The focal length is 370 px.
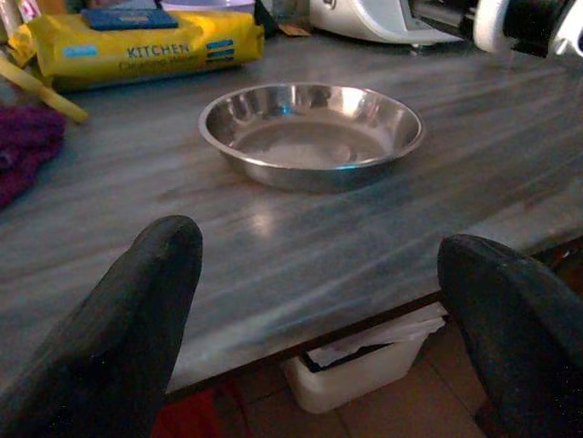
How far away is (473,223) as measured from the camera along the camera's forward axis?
202 millimetres

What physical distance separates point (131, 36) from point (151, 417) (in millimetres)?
390

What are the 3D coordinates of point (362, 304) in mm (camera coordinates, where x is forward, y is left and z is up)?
(164, -29, -38)

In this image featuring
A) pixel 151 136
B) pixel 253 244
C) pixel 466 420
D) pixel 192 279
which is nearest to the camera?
pixel 192 279

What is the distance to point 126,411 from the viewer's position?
0.061 meters

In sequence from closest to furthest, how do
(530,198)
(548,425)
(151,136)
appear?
(548,425) → (530,198) → (151,136)

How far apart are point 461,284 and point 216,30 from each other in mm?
401

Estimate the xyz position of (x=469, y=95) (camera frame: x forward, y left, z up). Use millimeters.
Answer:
(371, -174, 122)

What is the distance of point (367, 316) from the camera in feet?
0.544

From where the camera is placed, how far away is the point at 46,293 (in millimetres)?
160

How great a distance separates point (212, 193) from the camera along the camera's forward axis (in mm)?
224

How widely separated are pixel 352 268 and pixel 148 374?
0.120 meters

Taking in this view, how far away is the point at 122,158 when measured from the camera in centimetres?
26.2

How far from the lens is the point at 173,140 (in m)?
0.284

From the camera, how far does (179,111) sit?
0.326 meters

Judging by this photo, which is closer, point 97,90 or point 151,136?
point 151,136

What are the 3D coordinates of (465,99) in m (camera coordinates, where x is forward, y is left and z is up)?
(0.362, -0.166, 0.116)

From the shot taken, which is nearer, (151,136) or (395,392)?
(151,136)

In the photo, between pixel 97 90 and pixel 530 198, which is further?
pixel 97 90

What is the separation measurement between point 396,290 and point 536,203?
11.5 centimetres

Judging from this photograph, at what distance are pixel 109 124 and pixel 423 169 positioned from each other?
25.0cm

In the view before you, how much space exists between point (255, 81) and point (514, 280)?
0.366 metres

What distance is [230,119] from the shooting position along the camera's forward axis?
28.9 centimetres
